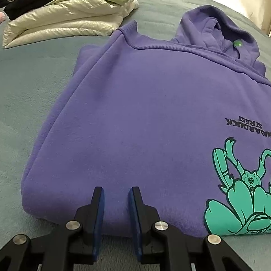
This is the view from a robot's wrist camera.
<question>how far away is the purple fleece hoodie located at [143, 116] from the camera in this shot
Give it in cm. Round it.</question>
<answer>Roughly 16 cm</answer>
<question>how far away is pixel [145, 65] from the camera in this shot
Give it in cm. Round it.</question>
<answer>Roughly 20 cm</answer>
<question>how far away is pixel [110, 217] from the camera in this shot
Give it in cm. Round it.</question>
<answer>Roughly 10 cm</answer>
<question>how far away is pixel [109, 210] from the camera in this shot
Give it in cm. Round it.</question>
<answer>Roughly 10 cm</answer>
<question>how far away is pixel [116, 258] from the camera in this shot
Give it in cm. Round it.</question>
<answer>Roughly 10 cm</answer>
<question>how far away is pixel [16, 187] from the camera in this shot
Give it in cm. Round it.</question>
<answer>Roughly 12 cm</answer>
